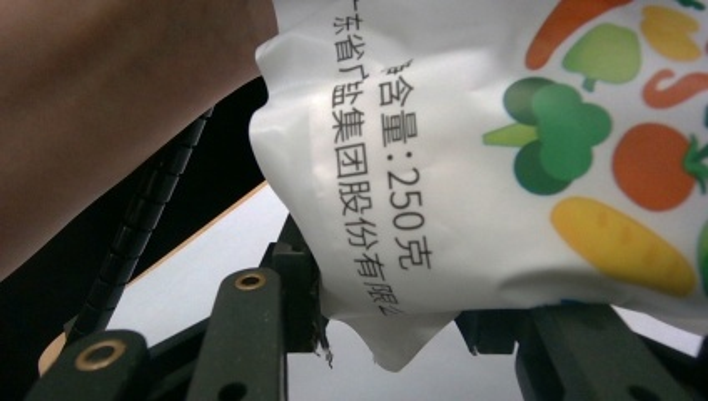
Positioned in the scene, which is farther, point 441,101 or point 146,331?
point 146,331

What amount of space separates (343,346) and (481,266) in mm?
172

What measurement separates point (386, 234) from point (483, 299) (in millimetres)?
20

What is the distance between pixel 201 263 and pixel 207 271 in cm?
2.2

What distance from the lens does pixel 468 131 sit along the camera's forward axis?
2.25 inches

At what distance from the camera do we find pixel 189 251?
368 mm

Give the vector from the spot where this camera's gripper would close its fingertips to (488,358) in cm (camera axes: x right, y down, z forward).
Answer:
(5.8, 7.2, 6.6)

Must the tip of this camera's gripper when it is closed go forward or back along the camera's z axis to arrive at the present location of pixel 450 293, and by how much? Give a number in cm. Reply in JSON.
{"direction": "back", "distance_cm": 4.8}

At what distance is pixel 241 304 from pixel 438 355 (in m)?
0.153

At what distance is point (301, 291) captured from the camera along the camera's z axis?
75 mm

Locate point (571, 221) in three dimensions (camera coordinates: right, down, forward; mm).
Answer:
(34, 3, 56)

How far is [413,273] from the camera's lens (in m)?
0.064

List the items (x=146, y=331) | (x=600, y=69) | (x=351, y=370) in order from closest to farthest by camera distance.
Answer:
1. (x=600, y=69)
2. (x=351, y=370)
3. (x=146, y=331)

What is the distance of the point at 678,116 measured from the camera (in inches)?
2.00

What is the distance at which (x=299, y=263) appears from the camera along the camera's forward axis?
7.4 cm

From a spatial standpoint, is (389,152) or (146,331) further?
(146,331)

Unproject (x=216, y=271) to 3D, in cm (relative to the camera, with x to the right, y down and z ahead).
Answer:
(-12.2, 6.3, 32.1)

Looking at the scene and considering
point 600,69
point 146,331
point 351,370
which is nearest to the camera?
point 600,69

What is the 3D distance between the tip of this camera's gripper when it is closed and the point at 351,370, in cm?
12.3

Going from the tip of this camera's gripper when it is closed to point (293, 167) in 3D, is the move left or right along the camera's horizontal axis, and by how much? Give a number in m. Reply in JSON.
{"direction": "left", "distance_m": 0.020}

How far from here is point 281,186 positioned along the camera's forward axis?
70 millimetres

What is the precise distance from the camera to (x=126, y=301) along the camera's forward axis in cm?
33.4

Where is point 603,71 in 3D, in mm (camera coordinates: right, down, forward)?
(37, -19, 53)

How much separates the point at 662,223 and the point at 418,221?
36 millimetres

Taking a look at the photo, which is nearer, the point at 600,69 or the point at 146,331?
the point at 600,69

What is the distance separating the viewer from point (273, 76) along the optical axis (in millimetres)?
72
